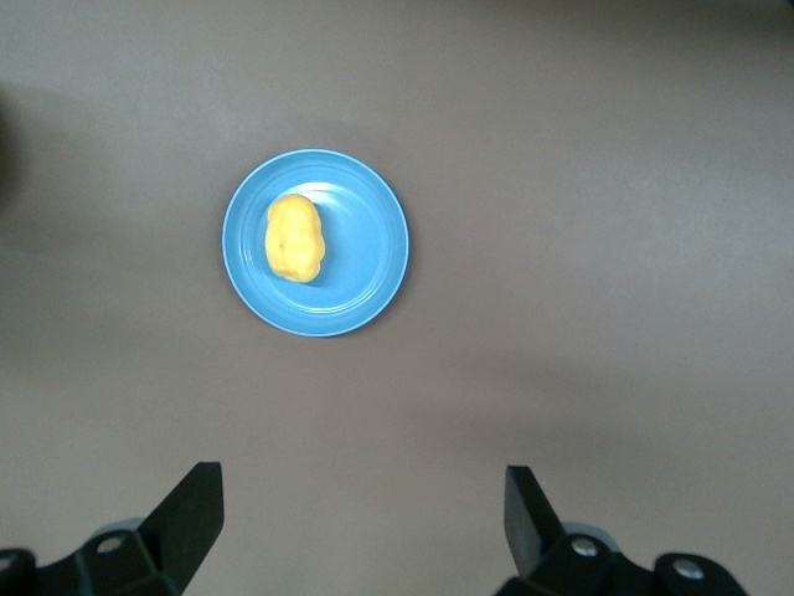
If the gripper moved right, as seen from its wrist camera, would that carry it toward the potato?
No
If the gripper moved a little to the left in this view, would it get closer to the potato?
Yes
